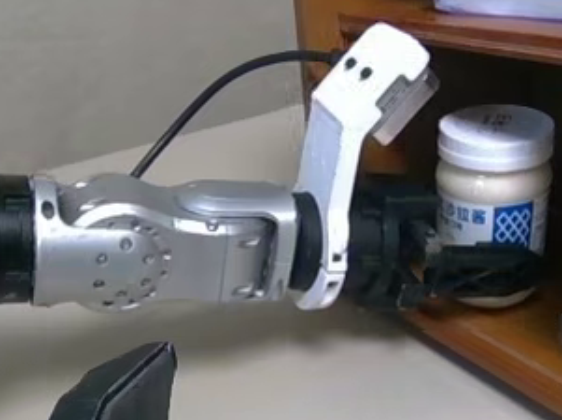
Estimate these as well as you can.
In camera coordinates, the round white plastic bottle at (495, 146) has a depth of 0.332 meters.
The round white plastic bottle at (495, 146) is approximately 0.055 meters in width.
